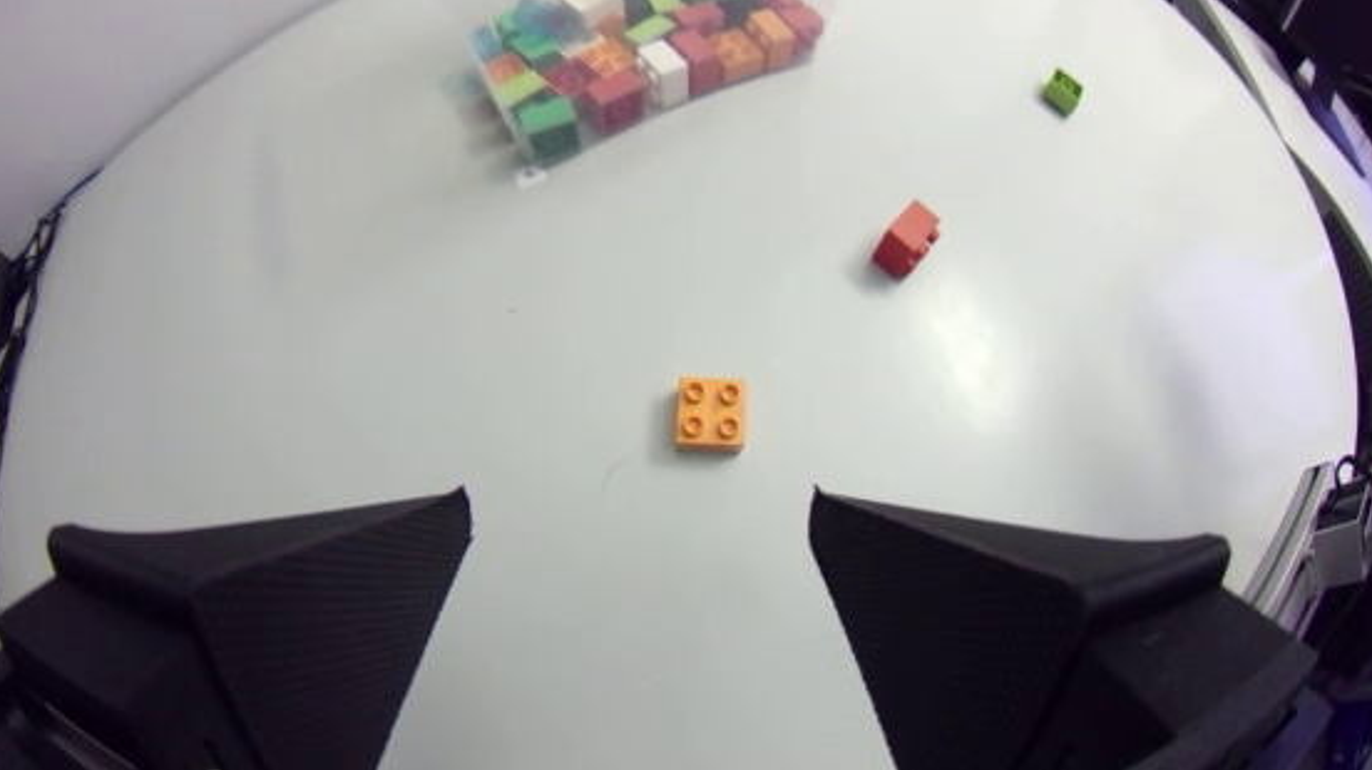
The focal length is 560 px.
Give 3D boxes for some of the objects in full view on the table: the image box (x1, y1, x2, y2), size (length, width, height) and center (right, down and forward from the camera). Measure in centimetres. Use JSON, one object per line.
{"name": "red toy brick", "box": [872, 201, 940, 278], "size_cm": [3.6, 2.3, 3.1], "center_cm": [12.5, -7.5, 29.3]}

